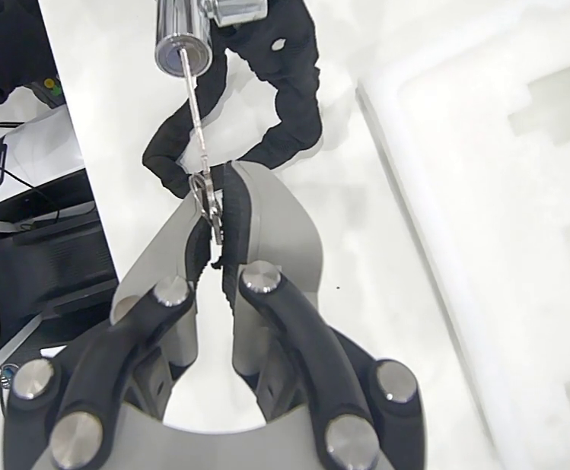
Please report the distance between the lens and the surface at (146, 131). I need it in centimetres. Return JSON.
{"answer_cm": 31.7}
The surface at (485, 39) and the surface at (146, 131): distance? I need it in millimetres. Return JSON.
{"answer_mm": 271}
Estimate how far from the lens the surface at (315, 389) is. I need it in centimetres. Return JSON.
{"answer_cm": 7.0}
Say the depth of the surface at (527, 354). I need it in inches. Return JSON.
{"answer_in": 10.0}
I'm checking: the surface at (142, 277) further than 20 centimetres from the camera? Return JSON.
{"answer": false}
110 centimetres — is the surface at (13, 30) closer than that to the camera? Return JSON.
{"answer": true}
